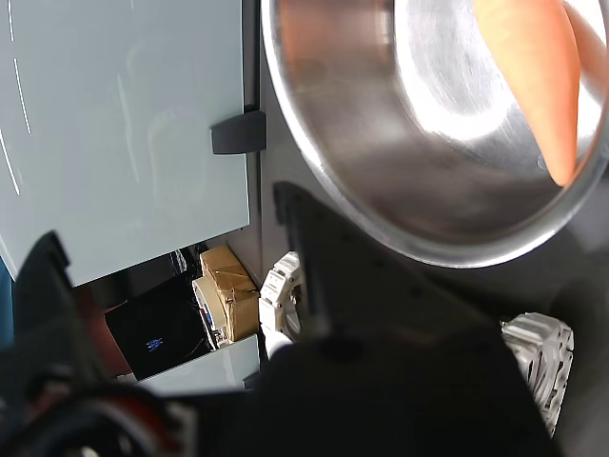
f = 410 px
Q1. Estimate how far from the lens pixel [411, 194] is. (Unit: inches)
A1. 9.2 inches

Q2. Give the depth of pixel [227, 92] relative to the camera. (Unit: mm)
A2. 480 millimeters

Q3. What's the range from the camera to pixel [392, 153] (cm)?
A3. 25.6 centimeters

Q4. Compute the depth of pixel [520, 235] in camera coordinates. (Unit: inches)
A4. 5.3 inches

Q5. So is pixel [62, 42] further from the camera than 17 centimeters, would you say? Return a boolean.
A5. true

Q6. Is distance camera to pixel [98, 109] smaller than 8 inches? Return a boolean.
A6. false

